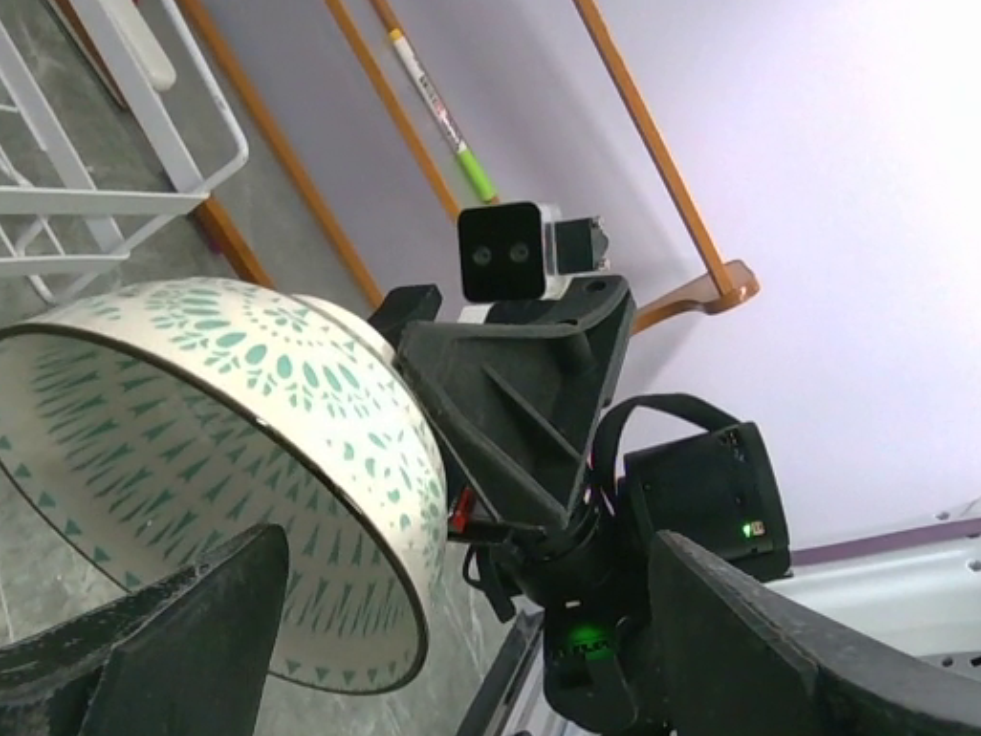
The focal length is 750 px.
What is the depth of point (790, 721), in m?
0.087
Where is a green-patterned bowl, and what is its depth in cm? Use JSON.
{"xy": [163, 415], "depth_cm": 20.3}
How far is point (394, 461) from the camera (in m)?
0.142
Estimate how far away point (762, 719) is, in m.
0.095
